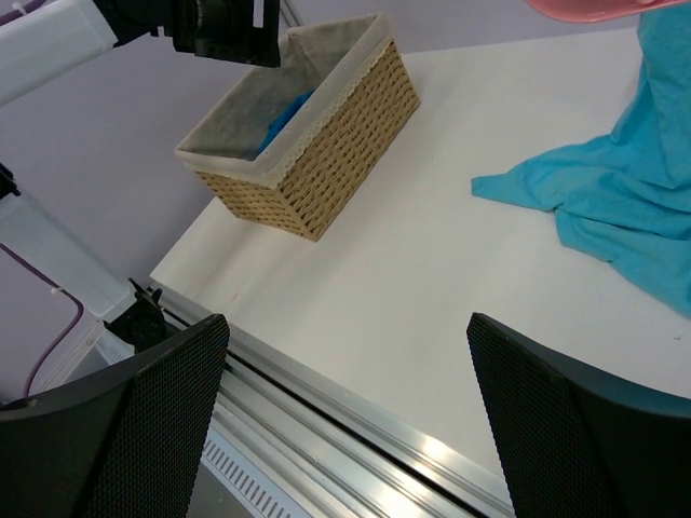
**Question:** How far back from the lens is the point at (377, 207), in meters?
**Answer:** about 0.683 meters

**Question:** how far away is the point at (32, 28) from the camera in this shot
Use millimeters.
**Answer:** about 405 millimeters

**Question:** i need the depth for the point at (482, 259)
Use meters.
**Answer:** about 0.533 meters

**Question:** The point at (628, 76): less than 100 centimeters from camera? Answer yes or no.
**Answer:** yes

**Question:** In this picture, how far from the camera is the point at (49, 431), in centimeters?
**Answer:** about 6.1 centimeters

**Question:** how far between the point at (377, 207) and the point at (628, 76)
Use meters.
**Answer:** about 0.405 meters

